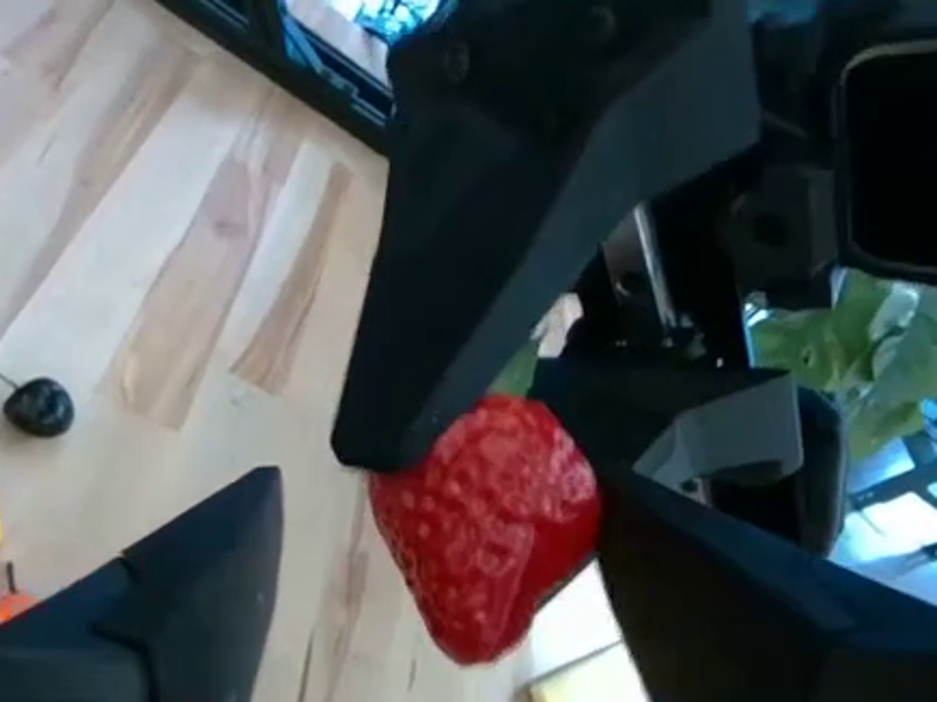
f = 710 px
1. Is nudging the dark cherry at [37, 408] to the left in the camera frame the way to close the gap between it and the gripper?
No.
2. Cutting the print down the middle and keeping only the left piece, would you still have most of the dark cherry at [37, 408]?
Yes.
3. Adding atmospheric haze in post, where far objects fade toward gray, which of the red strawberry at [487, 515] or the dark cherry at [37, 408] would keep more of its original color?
The red strawberry.
